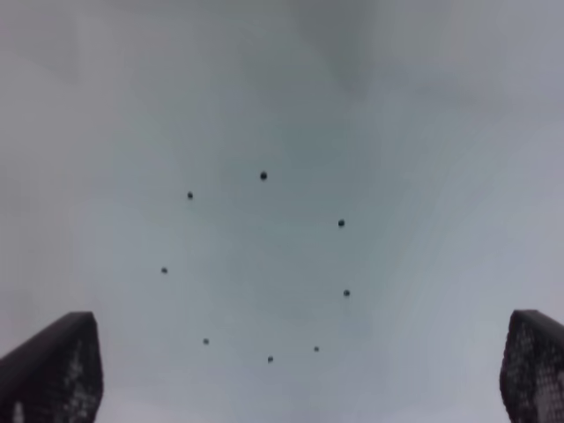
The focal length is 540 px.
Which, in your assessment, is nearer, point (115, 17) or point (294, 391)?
point (115, 17)

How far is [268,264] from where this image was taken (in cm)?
23.0

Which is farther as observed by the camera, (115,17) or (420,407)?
(420,407)

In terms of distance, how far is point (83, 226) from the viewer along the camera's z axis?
9.02 inches

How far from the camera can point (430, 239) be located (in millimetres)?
224

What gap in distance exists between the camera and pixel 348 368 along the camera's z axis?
24.3 cm

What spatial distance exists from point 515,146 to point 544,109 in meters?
0.017

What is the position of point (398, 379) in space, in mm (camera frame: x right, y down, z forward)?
(52, 75, 243)

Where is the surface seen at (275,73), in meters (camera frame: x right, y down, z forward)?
(-0.003, -0.054, 0.208)

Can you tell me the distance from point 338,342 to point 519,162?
0.350 feet

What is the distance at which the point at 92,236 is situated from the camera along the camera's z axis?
0.755 feet

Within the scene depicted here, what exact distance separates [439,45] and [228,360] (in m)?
0.160

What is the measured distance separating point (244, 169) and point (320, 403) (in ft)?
0.375

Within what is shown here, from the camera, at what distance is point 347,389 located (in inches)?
9.68

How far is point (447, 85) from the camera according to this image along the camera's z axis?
0.678ft

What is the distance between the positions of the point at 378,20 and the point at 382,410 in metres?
0.169

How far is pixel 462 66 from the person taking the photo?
205 mm

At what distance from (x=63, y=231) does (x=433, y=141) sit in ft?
0.518

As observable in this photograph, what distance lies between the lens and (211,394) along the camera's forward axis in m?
0.250

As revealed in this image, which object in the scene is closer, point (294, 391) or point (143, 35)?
point (143, 35)

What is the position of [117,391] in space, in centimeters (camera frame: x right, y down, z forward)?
(-7.7, 8.3, 25.1)
